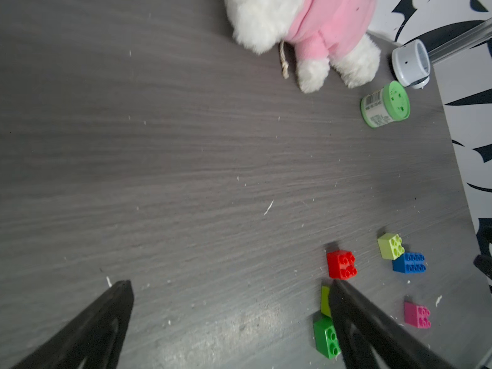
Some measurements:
Distance from the jaw tips to the pink brick at x=415, y=312 along the approach axis?

15 centimeters

How far ahead along the tool axis is the blue brick at x=407, y=264 from the TCP?

19 centimeters

how to center the jaws on the pink brick at x=415, y=312? left or right, up or down, how much

right by 32 centimeters, down by 26 centimeters

In which lateral direction, left or right, does the blue brick at x=407, y=264 sit relative to the gripper?

right

Does the lego at x=341, y=258 sit on the left-hand side of the gripper in this picture?

no

how far forward along the tool axis is the lego at x=341, y=258 relative to the finger tips

15 centimeters

